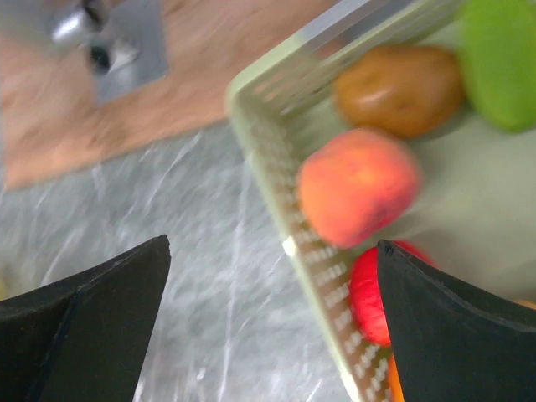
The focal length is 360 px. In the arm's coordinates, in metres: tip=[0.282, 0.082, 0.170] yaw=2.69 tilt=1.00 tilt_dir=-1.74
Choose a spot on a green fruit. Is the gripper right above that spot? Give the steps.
Green fruit: at (511, 50)
Where the gripper would land: (333, 238)
Gap right in the picture ≈ 0.106 m
Gap up in the picture ≈ 0.114 m
Picture right, in the arm's axes = (cos(yaw), sin(yaw)) = (cos(2.69), sin(2.69)) = (-0.900, 0.436)
Picture up, in the arm's axes = (-sin(yaw), cos(yaw)) = (-0.436, -0.900)
Move = gap right * picture right + gap up * picture up = 0.106 * (-0.900, 0.436) + 0.114 * (-0.436, -0.900) = (-0.145, -0.056) m
Goal = tip + move = (0.282, 0.082) + (-0.145, -0.056) = (0.137, 0.026) m
Distance to move = sqrt((-0.145)^2 + (-0.056)^2) = 0.155 m
Lined up (within 0.02 m)? 0.155 >= 0.02, so no
